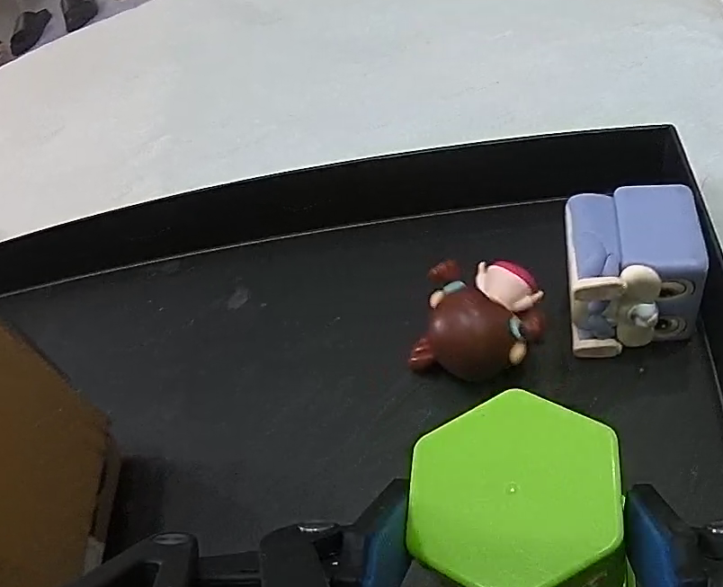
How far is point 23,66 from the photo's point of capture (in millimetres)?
571

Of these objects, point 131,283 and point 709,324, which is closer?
point 709,324

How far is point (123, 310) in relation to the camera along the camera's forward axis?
309mm

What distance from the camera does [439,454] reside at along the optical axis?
0.13 metres

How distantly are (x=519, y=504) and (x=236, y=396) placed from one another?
16.2cm

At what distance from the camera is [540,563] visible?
0.351ft

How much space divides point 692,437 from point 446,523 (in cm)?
12.1

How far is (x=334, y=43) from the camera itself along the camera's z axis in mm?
409

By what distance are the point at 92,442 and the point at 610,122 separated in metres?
0.26

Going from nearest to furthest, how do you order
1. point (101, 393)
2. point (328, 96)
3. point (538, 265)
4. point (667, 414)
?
point (667, 414) < point (538, 265) < point (101, 393) < point (328, 96)

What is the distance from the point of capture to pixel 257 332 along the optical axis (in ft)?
0.91

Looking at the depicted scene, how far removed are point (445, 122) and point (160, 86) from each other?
23.0 centimetres

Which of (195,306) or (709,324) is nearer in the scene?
(709,324)

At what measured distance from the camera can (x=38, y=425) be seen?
0.665 feet

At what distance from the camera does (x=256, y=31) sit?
1.486 ft

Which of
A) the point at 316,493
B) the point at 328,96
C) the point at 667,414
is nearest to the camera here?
the point at 667,414

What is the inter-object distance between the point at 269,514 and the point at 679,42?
315 mm

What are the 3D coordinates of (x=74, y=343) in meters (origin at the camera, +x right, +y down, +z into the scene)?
(-0.142, 0.022, 0.307)

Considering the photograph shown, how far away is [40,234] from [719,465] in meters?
0.32

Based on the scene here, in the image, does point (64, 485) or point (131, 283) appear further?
point (131, 283)

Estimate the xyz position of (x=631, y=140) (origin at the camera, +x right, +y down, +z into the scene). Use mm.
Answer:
(105, -63, 247)

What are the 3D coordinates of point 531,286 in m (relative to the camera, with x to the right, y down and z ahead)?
(0.057, -0.003, 0.222)

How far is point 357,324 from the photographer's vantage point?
0.861 ft
